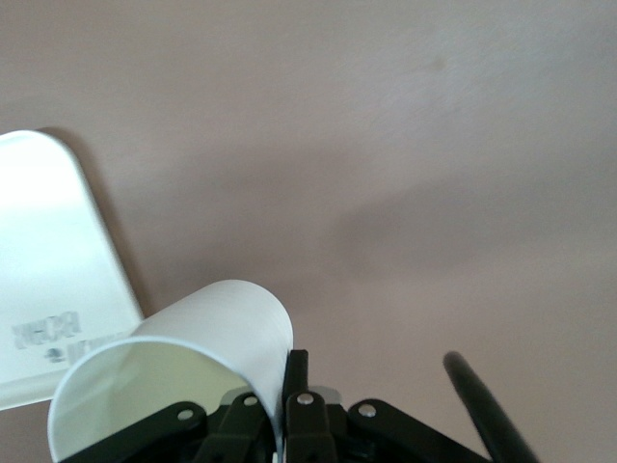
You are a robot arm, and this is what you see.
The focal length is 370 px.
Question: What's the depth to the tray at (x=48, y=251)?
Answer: Estimated at 30.3 cm.

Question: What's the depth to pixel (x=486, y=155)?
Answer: Estimated at 26.8 cm.

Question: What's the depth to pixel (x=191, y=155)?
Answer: Estimated at 27.9 cm.

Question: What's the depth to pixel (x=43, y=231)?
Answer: Estimated at 29.8 cm.

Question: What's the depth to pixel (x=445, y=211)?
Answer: Estimated at 28.0 cm.

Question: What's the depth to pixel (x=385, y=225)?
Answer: Estimated at 28.6 cm.

